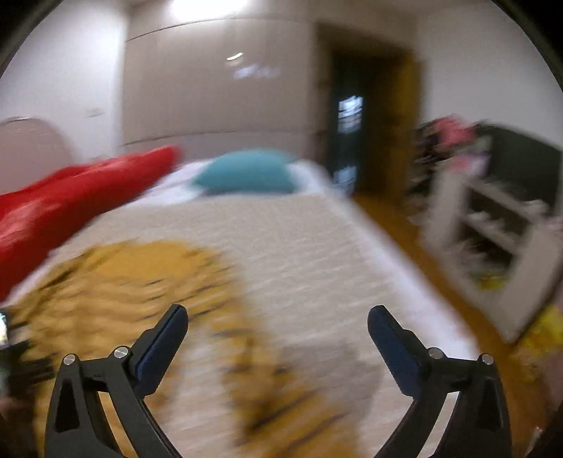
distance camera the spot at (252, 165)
The scene depth at the spot at (252, 165) is 78 centimetres.
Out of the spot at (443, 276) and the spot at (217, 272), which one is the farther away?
Between the spot at (443, 276) and the spot at (217, 272), the one lying at greater depth is the spot at (443, 276).
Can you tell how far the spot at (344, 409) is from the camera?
The scene depth at the spot at (344, 409) is 18 centimetres.
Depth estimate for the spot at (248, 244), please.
The z-distance from the camera to the spot at (248, 244) is 48 centimetres.
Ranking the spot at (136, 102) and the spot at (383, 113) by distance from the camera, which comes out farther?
Of the spot at (136, 102) and the spot at (383, 113), the one sitting further away is the spot at (383, 113).
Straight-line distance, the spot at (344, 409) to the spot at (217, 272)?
Between the spot at (344, 409) and the spot at (217, 272), the distance is 29 centimetres.
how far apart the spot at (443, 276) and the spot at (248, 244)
The vector from the spot at (443, 276) to the spot at (248, 244) has a length of 147 centimetres.
